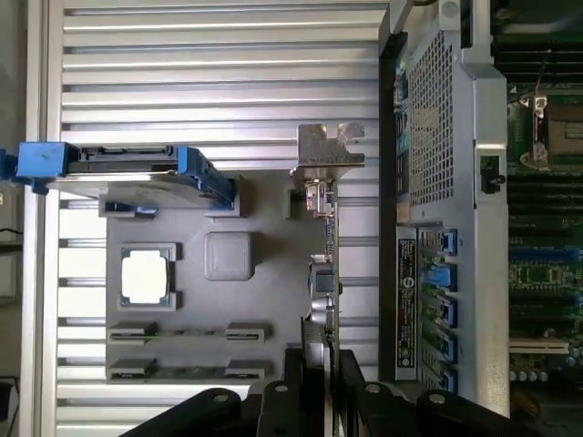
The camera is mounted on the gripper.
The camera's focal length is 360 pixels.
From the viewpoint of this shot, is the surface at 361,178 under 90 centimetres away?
yes
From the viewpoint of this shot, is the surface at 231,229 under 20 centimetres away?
no
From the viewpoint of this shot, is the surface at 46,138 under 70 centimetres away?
yes
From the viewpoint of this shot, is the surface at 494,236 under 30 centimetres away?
yes
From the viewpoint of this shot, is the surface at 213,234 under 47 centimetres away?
yes
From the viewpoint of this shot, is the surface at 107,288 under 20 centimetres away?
no
